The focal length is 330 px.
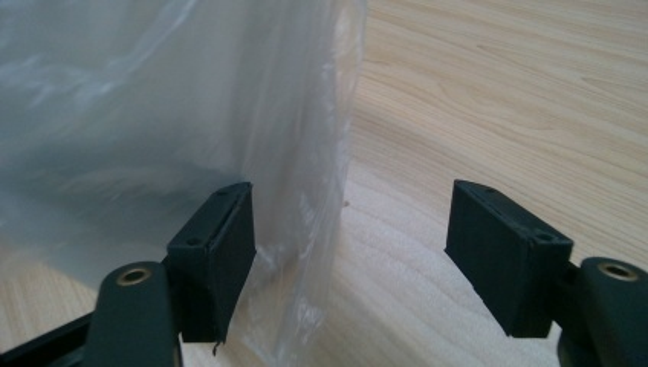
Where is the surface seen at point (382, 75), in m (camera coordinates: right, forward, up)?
(0.044, 0.246, 0.080)

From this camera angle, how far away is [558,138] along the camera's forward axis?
0.624ft

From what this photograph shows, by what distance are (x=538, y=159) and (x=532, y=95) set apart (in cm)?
5.9

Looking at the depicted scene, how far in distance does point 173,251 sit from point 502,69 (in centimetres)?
25.3

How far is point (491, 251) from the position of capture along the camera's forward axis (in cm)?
8.0

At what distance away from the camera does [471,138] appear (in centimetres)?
19.7

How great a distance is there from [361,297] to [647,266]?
12.1 cm

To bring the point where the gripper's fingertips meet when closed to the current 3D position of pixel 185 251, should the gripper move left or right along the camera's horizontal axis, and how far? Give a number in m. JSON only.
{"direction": "left", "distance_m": 0.036}

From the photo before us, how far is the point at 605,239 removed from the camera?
0.488 feet

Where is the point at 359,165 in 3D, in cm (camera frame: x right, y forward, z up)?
(2.1, 19.0, 1.0)

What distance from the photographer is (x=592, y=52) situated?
24.2 centimetres

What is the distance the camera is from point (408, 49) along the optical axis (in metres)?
0.267

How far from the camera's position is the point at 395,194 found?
0.175 m

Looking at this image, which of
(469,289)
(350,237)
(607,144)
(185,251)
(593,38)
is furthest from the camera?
(593,38)

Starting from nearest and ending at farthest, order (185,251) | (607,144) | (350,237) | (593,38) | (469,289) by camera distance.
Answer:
1. (185,251)
2. (469,289)
3. (350,237)
4. (607,144)
5. (593,38)

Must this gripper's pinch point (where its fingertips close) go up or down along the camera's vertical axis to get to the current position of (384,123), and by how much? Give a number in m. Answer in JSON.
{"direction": "up", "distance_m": 0.045}

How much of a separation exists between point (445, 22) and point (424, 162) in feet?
0.571

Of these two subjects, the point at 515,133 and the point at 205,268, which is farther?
the point at 515,133

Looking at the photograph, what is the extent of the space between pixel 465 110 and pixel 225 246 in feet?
0.620

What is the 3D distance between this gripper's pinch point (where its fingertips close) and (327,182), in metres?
0.067

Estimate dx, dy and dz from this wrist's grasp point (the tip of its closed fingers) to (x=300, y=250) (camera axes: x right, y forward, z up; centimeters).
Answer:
(-2.0, 4.2, -2.4)

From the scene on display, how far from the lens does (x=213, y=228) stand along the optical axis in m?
0.073

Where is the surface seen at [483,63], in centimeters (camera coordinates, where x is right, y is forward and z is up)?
(11.9, 24.5, 8.9)

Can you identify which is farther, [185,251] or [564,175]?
[564,175]

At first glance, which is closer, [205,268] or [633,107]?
[205,268]

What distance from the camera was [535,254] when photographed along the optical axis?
0.220 feet

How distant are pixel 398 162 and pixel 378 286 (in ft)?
0.245
